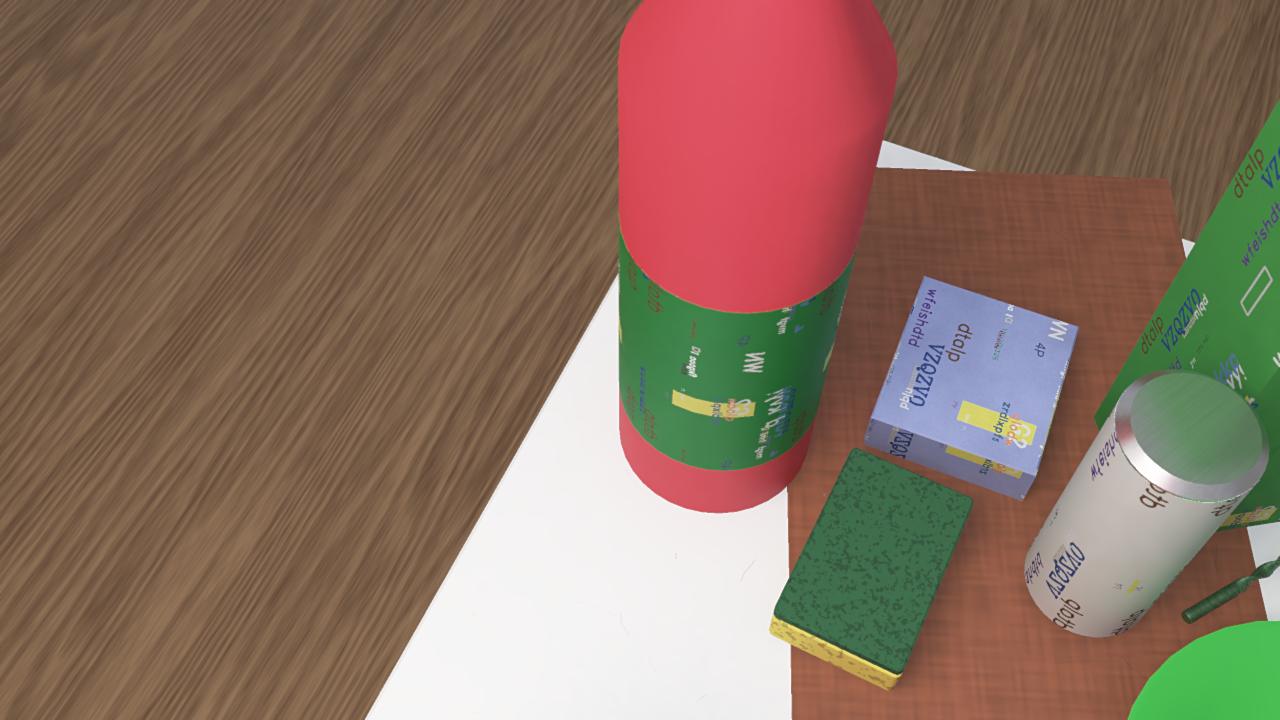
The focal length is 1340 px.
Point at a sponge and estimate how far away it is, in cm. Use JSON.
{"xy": [871, 568], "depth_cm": 55.2}
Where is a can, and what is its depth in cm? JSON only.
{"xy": [1144, 500], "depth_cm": 46.7}
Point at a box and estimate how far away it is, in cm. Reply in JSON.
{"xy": [973, 388], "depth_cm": 60.1}
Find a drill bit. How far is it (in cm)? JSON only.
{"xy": [1228, 592], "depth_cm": 56.9}
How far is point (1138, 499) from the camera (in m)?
0.469
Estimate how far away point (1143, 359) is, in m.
0.566
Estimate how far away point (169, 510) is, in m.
1.449
